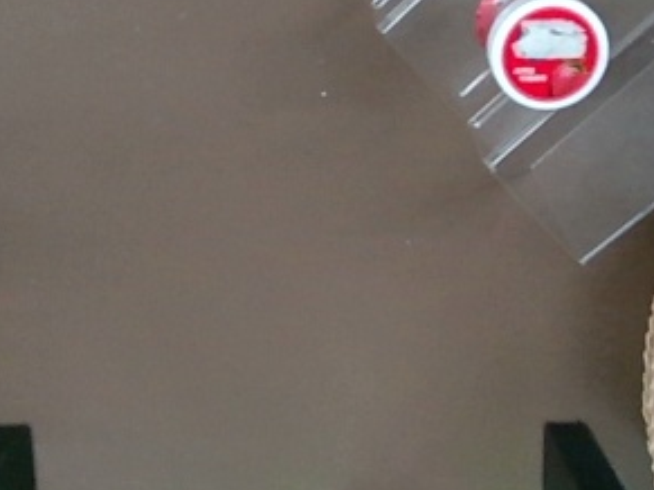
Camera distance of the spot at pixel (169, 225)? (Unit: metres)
0.627

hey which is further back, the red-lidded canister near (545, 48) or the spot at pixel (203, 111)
spot at pixel (203, 111)

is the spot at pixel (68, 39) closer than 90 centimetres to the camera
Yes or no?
Yes.

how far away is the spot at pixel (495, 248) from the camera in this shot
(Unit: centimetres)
62.2

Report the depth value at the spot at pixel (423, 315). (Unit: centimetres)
64.9

